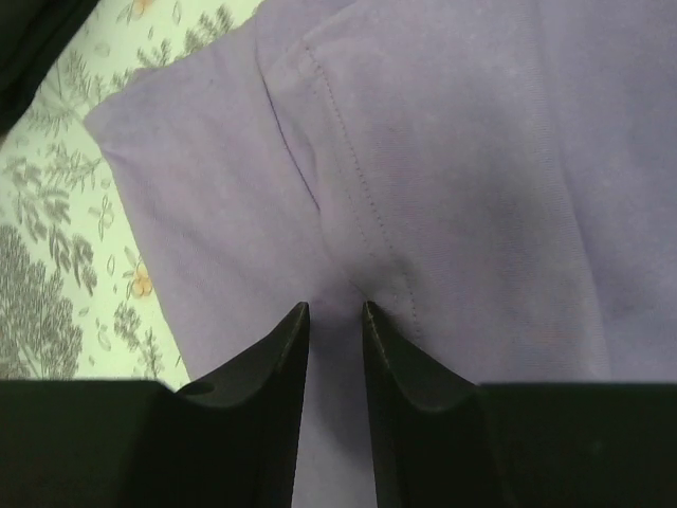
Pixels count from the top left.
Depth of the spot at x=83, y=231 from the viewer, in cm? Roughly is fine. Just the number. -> 22
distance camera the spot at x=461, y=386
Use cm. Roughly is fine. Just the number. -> 8
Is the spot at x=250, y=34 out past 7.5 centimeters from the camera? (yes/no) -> Yes
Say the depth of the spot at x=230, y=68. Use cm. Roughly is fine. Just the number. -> 17
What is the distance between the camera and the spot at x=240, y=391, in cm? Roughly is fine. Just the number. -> 7
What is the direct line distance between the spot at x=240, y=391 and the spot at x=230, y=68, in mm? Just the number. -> 147
